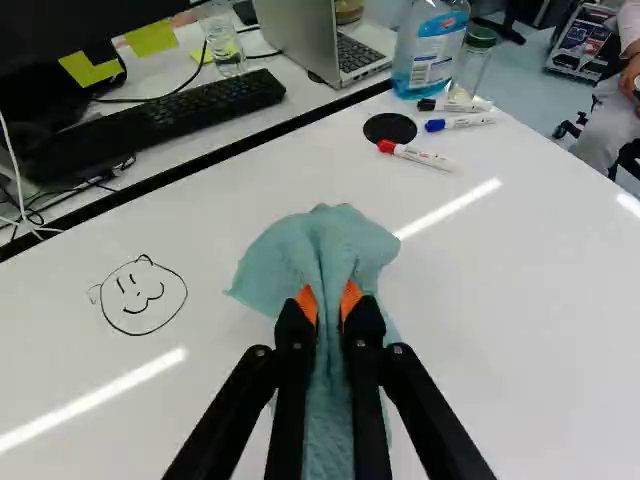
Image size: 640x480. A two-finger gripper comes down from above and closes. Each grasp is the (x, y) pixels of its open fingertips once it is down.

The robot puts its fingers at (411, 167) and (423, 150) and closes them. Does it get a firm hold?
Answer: Yes

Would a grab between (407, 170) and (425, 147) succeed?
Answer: Yes

